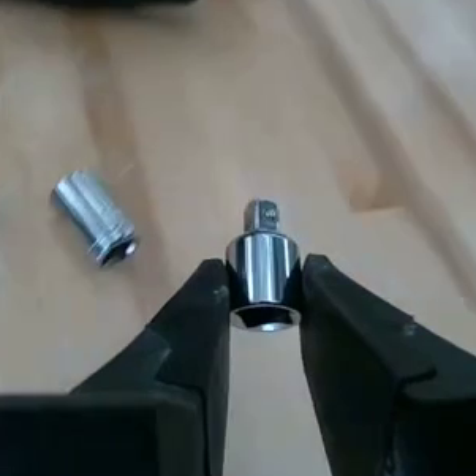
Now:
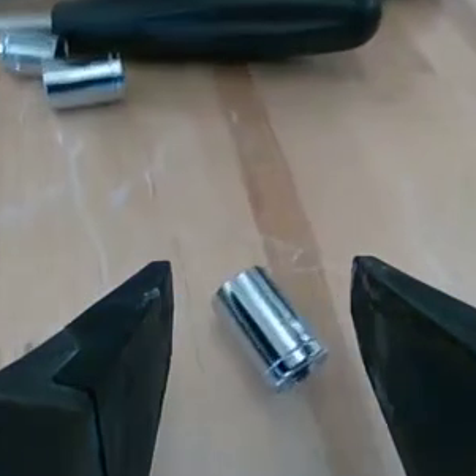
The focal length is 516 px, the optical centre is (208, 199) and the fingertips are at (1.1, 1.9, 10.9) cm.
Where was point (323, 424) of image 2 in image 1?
[137, 298]
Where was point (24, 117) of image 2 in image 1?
out of view
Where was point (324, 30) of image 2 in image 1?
out of view
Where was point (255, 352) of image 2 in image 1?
[81, 236]
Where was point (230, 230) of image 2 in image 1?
[70, 146]
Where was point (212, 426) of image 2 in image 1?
[44, 293]
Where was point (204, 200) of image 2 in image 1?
[49, 121]
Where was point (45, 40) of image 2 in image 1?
out of view
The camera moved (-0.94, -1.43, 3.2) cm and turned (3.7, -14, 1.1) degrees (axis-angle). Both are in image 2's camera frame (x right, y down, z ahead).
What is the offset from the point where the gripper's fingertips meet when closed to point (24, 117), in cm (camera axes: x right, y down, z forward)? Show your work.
Same point in image 1: out of view, so can't triangulate
Estimated depth ≈ 17.3 cm
Right of the camera = (x - centre x) × depth / focal length = (24 - 208) × 17.3 / 516 = -6.2 cm
Down from the camera = (y - centre y) × depth / focal length = (117 - 199) × 17.3 / 516 = -2.7 cm
Offset = (right, down, depth) - fingertips = (-6.2, -2.7, 17.3) - (1.1, 1.9, 10.9) = (-7.3, -4.6, 6.4) cm
Would the fingertips close on that exact spot? no
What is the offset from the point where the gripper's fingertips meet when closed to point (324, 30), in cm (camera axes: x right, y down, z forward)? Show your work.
Same point in image 1: out of view, so can't triangulate
Estimated depth ≈ 17.7 cm
Right of the camera = (x - centre x) × depth / focal length = (324 - 208) × 17.7 / 516 = 4.0 cm
Down from the camera = (y - centre y) × depth / focal length = (30 - 199) × 17.7 / 516 = -5.8 cm
Offset = (right, down, depth) - fingertips = (4.0, -5.8, 17.7) - (1.1, 1.9, 10.9) = (2.9, -7.7, 6.8) cm
Would the fingertips close on that exact spot? no
